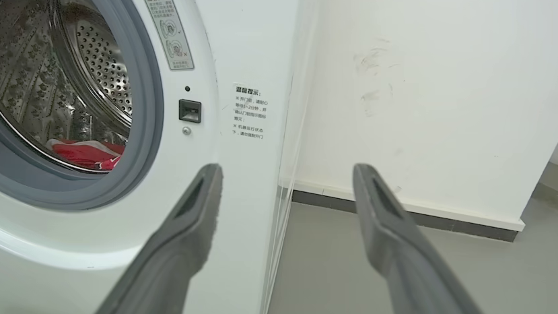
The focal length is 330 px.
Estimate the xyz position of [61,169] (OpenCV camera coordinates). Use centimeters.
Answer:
(-33.1, 1.9, 50.1)

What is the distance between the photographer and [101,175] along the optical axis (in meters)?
0.49

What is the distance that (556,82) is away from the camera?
798 millimetres

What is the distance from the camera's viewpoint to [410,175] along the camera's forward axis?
0.96 metres

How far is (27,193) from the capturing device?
43.0cm

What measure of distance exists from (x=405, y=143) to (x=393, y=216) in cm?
90.0

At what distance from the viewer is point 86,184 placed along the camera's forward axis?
43.6 cm

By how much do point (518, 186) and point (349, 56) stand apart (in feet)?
1.98

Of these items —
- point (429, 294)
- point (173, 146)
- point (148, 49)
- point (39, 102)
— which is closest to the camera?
point (429, 294)

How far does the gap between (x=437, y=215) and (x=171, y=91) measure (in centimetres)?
89.7

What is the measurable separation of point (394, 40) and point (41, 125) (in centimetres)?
79.3

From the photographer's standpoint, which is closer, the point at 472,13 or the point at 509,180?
the point at 472,13

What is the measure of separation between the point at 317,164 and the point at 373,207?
0.92 meters

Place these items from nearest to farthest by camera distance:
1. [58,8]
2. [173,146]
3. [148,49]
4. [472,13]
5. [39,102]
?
[148,49] < [173,146] < [39,102] < [58,8] < [472,13]

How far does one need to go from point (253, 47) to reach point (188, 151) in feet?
0.46

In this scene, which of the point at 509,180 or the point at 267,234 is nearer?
the point at 267,234

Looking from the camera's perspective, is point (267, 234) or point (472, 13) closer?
point (267, 234)

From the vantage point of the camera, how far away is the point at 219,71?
0.965ft

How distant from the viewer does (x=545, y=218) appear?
1.12m

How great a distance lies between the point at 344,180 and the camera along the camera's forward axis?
1010 mm

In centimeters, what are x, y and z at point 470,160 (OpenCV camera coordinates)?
(53.5, 1.0, 91.0)

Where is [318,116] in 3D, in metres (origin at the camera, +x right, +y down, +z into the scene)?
(0.112, -0.117, 0.948)

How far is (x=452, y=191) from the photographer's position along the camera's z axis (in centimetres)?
95.5
